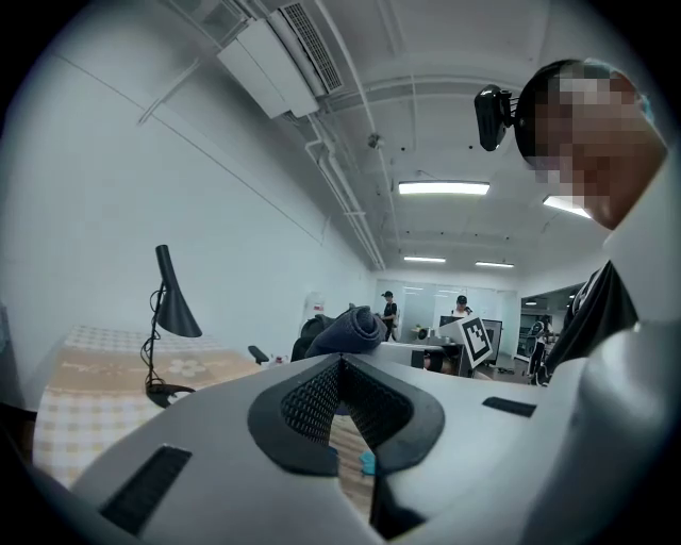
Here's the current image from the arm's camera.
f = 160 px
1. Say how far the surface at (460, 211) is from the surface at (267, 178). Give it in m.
~4.16 meters
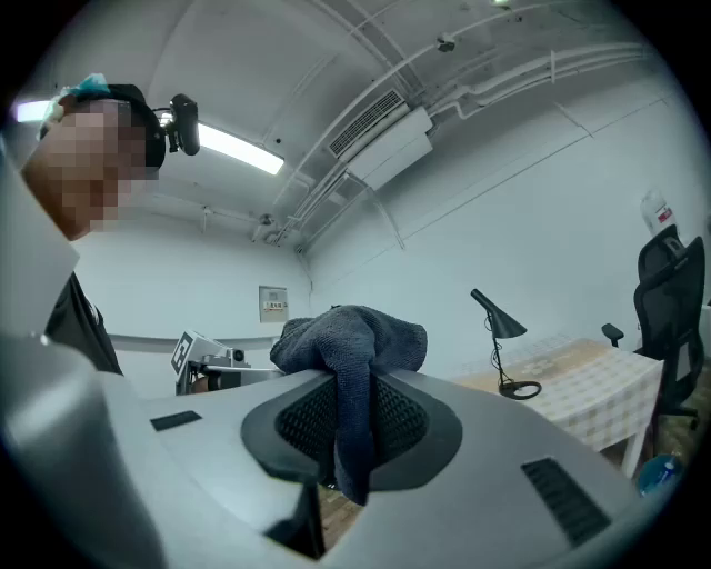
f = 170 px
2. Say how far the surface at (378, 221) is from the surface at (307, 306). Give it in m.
~1.83 meters
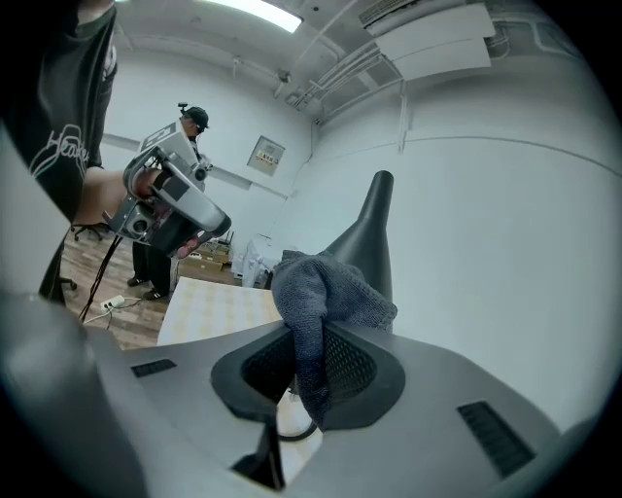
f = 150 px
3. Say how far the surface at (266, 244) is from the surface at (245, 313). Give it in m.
~1.31 meters
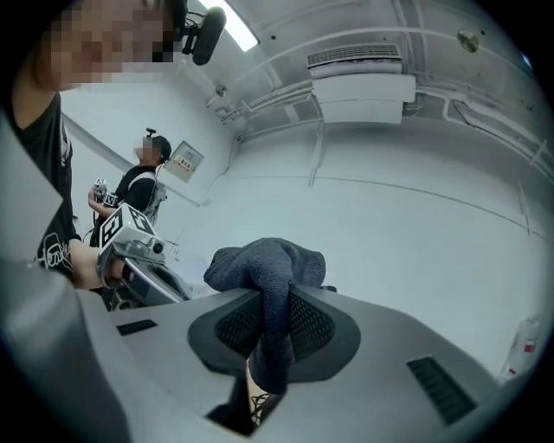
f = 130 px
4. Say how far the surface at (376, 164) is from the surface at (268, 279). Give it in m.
~1.51 meters
